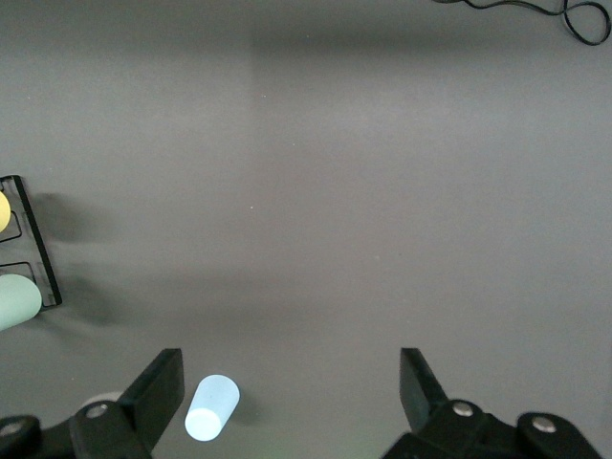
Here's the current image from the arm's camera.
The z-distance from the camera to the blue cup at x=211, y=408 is 573 mm.
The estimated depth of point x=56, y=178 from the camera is 597 mm.
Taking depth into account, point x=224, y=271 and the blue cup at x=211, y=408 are 215 mm apart.
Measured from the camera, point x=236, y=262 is 610 mm away.
